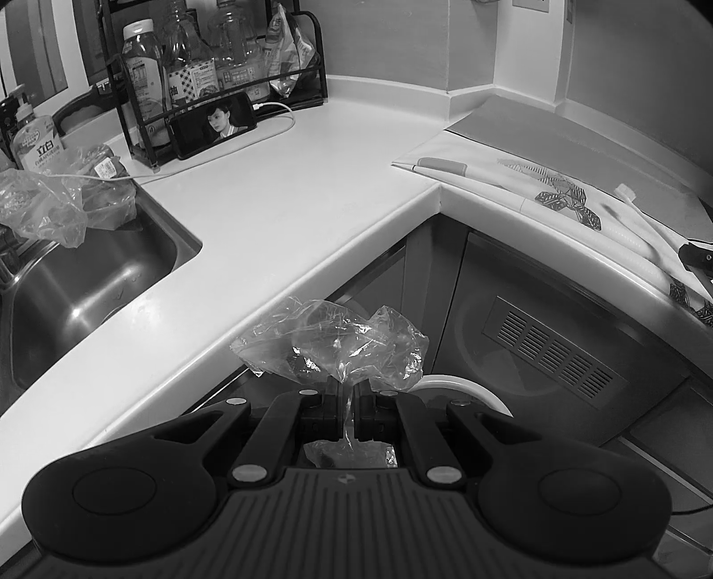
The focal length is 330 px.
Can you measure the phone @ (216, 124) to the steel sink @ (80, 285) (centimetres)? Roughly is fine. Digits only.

40

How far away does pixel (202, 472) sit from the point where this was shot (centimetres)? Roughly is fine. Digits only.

6

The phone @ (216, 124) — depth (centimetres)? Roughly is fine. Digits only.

51

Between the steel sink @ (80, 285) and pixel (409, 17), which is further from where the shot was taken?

steel sink @ (80, 285)

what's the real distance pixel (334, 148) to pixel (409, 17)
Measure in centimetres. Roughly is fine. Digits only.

30

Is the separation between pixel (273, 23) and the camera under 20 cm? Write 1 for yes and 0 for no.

0

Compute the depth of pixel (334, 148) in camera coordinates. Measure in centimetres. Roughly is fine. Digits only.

46

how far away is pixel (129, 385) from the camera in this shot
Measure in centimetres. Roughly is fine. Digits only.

22

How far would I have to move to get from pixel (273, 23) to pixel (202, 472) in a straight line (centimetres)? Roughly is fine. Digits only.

73

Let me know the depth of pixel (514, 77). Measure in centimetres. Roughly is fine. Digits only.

54

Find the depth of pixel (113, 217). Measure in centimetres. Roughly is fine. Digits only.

45

